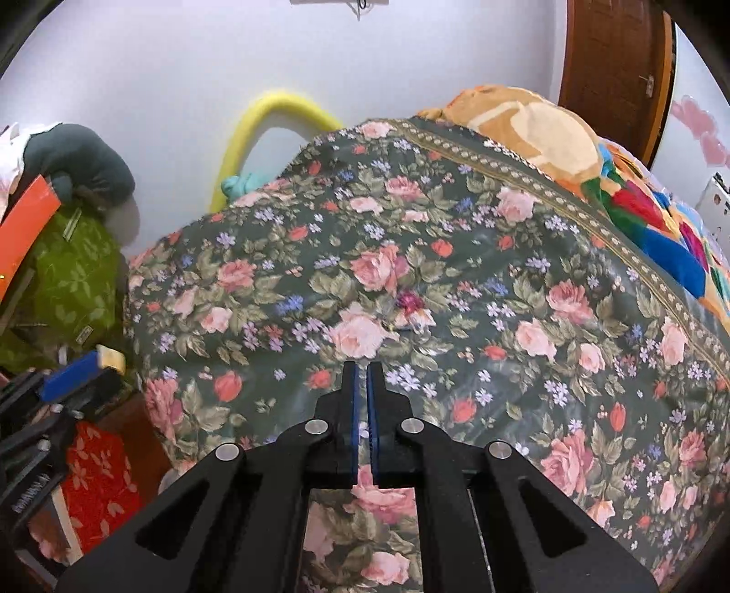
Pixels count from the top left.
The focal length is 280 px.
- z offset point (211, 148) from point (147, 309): 495 millimetres
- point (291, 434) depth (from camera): 72 millimetres
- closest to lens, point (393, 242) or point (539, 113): point (393, 242)
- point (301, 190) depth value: 386 millimetres
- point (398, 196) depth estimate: 375 millimetres
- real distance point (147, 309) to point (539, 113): 692 millimetres
